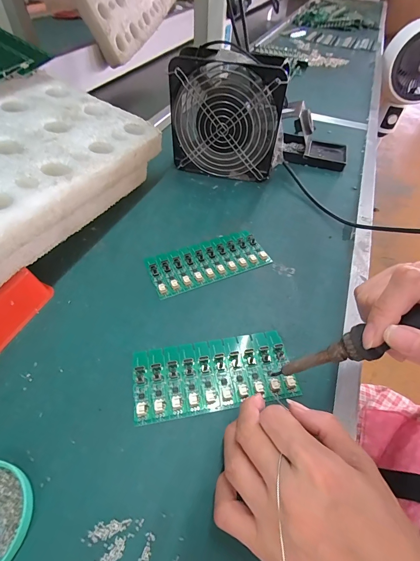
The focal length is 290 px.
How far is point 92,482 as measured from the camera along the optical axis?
0.204 metres

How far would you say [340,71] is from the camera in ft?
2.824

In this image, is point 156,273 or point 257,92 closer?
point 156,273

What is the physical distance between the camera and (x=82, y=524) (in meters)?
0.190

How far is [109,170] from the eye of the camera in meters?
0.321

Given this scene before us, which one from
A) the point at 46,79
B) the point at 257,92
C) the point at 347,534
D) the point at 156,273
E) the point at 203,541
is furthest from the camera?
the point at 46,79

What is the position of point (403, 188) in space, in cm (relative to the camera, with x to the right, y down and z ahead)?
(117.3, -55.9, 177.4)

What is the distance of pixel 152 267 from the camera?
331 mm

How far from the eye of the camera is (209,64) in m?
0.355

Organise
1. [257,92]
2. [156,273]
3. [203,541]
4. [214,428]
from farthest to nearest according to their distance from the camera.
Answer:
[257,92]
[156,273]
[214,428]
[203,541]

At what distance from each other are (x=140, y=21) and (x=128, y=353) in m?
0.800

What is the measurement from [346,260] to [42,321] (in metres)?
0.342

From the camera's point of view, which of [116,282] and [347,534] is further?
[116,282]

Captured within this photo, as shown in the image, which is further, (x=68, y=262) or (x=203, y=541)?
(x=68, y=262)

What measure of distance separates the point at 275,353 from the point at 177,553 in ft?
0.520

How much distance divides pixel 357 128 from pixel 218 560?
2.320 feet

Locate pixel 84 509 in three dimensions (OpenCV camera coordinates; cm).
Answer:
(-8.4, 15.3, 19.5)

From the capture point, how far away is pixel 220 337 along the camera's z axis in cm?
28.3

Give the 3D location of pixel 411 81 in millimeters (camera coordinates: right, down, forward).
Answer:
(739, -727, 1070)

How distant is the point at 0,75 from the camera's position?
358 mm

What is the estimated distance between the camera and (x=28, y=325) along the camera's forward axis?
28.3 centimetres

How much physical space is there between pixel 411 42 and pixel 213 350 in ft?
4.450

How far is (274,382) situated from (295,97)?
28.72 inches
